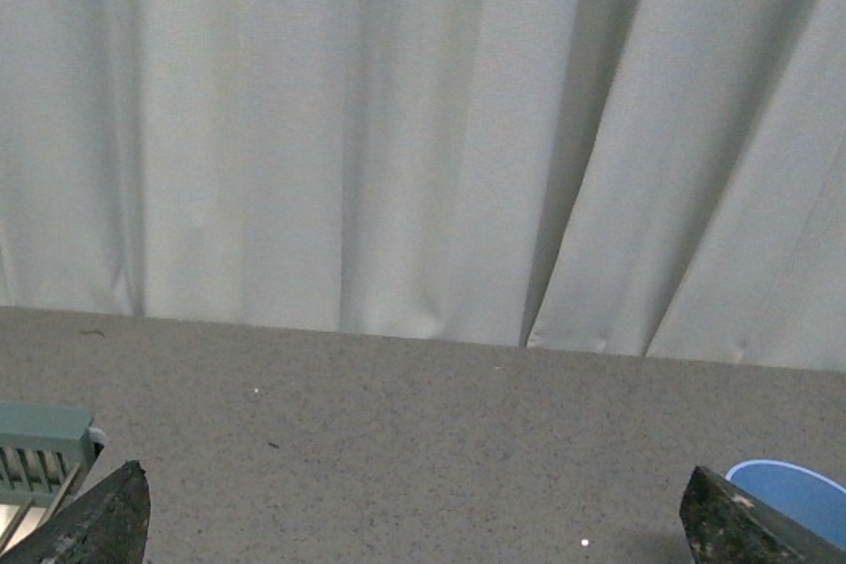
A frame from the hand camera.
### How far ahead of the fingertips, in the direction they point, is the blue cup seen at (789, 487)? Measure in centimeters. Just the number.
20.7

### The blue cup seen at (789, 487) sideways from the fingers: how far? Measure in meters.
right 0.246

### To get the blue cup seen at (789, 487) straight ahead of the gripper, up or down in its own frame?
down

